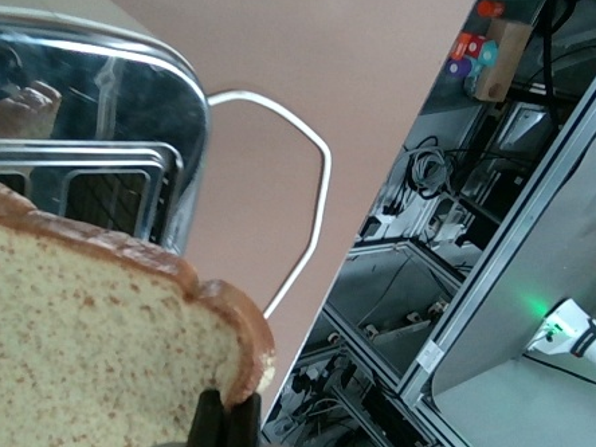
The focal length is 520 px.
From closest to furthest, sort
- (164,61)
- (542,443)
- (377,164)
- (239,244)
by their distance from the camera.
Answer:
(164,61) < (239,244) < (377,164) < (542,443)

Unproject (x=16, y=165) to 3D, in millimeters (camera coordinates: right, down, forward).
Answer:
(-109, -22, 194)

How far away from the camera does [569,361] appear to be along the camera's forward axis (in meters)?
1.789

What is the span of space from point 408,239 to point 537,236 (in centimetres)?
114.7

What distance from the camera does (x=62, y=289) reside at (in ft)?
0.564

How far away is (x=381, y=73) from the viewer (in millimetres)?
573

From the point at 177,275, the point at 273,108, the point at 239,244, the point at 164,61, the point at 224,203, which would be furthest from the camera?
the point at 239,244

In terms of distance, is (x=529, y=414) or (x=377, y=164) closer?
(x=377, y=164)

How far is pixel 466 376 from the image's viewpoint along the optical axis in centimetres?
160.0

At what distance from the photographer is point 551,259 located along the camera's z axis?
55.51 inches

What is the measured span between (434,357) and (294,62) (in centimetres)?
108.3

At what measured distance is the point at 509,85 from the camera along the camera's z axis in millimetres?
1911

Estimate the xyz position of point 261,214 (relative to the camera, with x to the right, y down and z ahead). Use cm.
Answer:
(-4.2, -1.0, 58.4)

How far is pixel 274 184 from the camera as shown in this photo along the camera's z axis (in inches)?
22.45

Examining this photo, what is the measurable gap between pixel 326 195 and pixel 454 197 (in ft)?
6.057

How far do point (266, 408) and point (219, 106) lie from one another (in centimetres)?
56.7

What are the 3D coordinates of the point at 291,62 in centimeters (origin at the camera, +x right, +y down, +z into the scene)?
(-0.6, -15.1, 48.9)

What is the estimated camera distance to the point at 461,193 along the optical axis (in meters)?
2.381

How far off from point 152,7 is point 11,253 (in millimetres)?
265

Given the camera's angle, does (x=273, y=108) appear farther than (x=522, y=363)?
No

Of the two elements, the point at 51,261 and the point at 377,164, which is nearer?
the point at 51,261

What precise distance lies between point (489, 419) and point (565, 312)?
48.8 centimetres

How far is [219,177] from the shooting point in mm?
514
